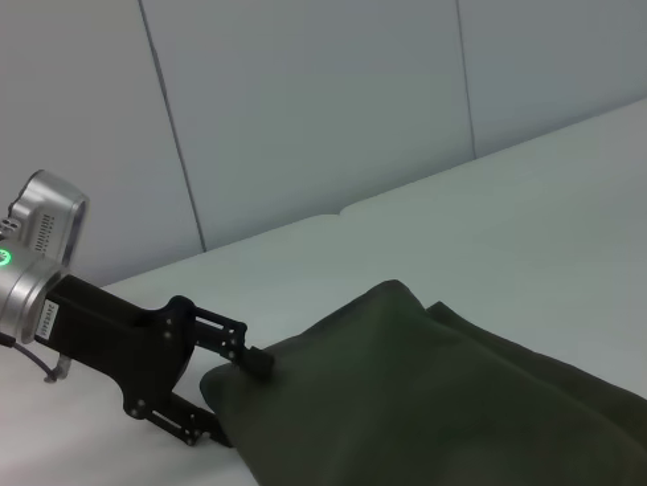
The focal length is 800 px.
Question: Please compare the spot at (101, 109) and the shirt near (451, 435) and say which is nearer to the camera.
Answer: the shirt near (451, 435)

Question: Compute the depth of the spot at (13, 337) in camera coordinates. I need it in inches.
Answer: 20.2 inches

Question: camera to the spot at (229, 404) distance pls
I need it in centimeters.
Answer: 56.7 centimeters

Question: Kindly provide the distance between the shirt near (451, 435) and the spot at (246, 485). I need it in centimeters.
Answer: 12.8 centimeters

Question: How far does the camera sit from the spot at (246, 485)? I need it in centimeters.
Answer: 49.5 centimeters

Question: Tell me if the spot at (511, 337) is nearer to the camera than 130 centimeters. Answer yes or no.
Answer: yes

